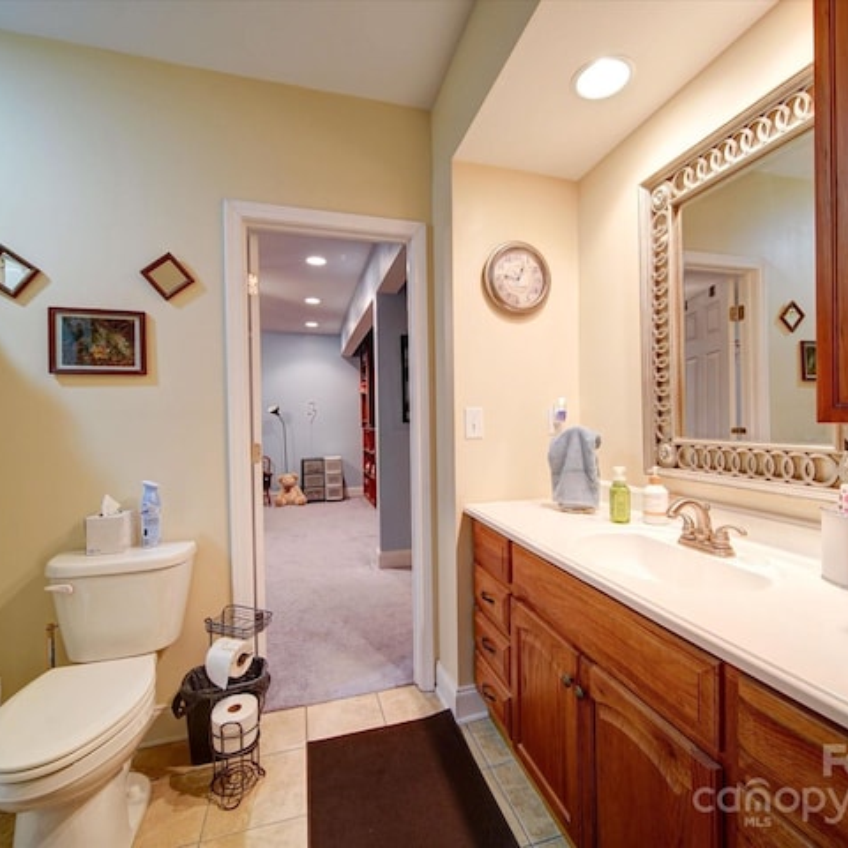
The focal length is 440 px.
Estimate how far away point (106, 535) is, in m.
1.511
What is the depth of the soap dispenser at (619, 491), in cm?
140.8
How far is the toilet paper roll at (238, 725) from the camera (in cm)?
144.8
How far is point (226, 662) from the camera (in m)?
1.540
